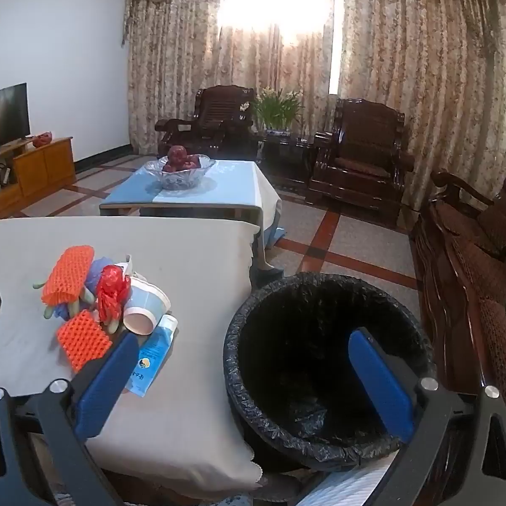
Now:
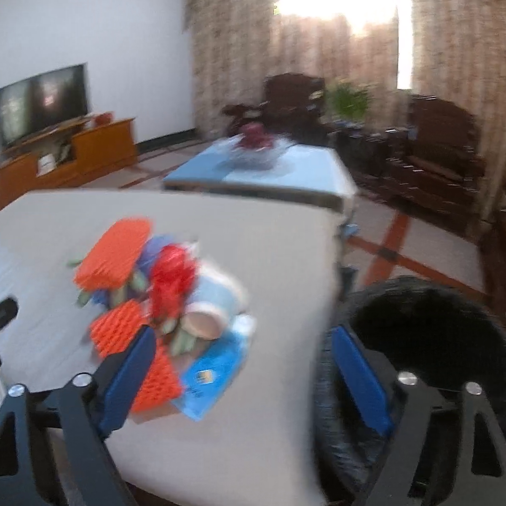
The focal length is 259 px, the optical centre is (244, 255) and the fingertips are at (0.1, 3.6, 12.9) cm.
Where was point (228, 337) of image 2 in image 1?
[159, 332]
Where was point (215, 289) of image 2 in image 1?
[146, 296]
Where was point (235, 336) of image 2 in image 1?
[163, 331]
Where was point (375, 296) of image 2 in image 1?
[273, 291]
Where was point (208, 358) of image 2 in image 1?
[145, 349]
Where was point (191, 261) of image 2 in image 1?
[126, 276]
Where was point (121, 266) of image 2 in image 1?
[74, 285]
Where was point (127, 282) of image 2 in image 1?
[79, 297]
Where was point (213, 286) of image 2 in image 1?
[144, 294]
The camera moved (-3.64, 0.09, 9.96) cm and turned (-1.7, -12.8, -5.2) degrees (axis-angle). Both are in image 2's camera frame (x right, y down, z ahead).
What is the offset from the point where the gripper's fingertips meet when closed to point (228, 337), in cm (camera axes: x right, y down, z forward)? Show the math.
Match in image 1: (159, 332)
Lens distortion: too large to triangulate
Estimated depth ≈ 29.1 cm
Right of the camera ≈ -1.9 cm
Down from the camera ≈ 9.5 cm
Offset = (right, down, depth) - fingertips = (-1.9, 9.5, 29.1) - (0.1, 3.6, 12.9) = (-2.0, 5.9, 16.2) cm
Between the fingers? no
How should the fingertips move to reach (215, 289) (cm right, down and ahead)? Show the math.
Match in image 1: (146, 296)
Lens distortion: too large to triangulate
Estimated depth ≈ 30.1 cm
Right of the camera = (x - centre x) * depth / focal length = (215 - 244) * 30.1 / 259 = -3.4 cm
Down from the camera = (y - centre y) * depth / focal length = (289 - 255) * 30.1 / 259 = 4.0 cm
Offset = (right, down, depth) - fingertips = (-3.4, 4.0, 30.1) - (0.1, 3.6, 12.9) = (-3.5, 0.4, 17.2) cm
Between the fingers? no
